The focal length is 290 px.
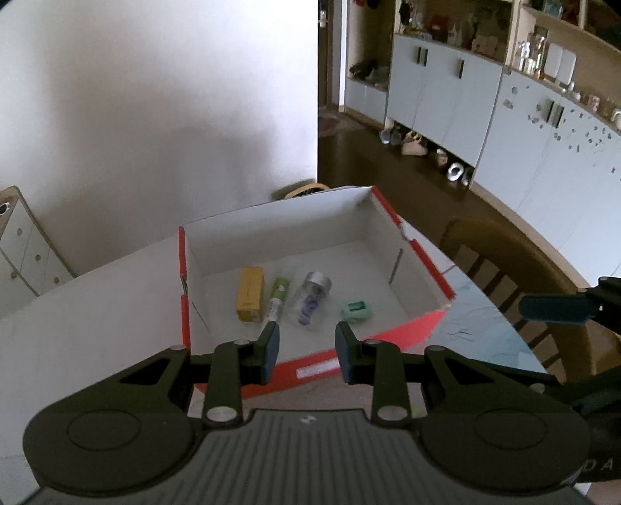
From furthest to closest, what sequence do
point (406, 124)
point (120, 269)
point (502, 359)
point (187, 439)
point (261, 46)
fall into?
1. point (406, 124)
2. point (261, 46)
3. point (120, 269)
4. point (502, 359)
5. point (187, 439)

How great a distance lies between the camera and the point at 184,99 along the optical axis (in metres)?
0.826

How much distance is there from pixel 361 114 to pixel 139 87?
7.380ft

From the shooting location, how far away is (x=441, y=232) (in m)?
1.532

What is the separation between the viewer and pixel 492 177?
5.222ft

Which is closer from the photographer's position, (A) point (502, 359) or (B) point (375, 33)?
(A) point (502, 359)

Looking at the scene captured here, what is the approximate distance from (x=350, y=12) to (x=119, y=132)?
2345 mm

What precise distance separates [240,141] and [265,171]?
19.7 cm

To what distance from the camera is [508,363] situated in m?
0.310

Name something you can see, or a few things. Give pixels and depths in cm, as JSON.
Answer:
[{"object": "yellow carton", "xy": [250, 294], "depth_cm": 35.9}, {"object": "silver cap", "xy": [318, 280], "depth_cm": 36.7}, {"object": "small green sharpener", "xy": [356, 312], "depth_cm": 35.5}, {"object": "green-labelled tube", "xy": [278, 298], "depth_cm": 37.2}, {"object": "red-edged box", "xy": [411, 326], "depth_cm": 26.4}, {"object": "wooden chair", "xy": [501, 256], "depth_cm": 45.7}]

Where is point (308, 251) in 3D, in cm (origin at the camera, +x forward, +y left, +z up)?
(44.8, -0.2, 0.8)

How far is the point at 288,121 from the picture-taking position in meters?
1.101

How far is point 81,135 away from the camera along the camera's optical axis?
0.688 meters

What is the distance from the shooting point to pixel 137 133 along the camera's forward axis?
2.668ft

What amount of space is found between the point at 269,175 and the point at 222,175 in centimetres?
21.7

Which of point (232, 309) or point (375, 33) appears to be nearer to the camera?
point (232, 309)

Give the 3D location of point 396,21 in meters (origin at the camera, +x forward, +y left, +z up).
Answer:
(1.594, -0.682, 1.807)

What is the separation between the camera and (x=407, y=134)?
2.170m
